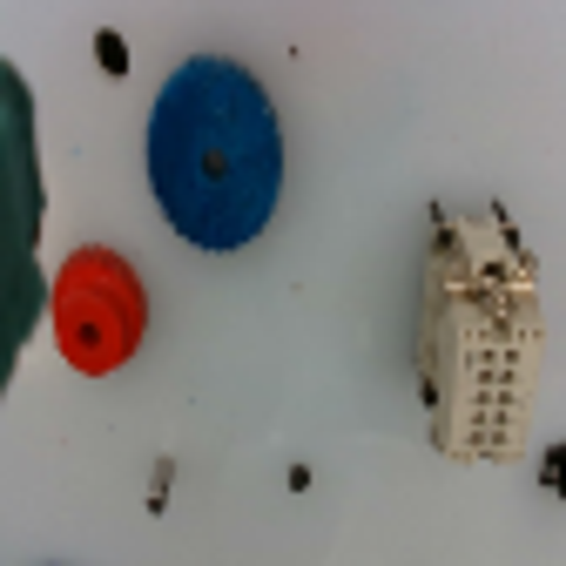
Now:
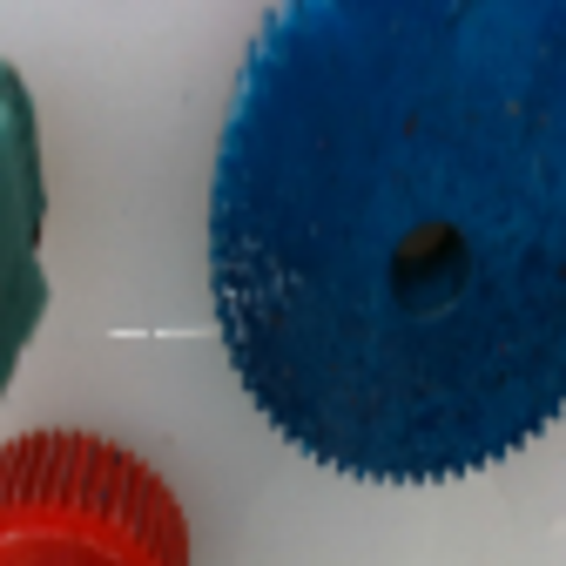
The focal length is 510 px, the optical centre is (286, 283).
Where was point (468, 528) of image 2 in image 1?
out of view
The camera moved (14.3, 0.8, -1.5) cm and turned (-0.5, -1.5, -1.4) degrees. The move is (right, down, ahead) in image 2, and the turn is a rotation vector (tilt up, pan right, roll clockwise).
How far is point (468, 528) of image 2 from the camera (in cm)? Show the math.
Match in image 1: out of view, so can't triangulate
Estimated depth ~ 33.2 cm
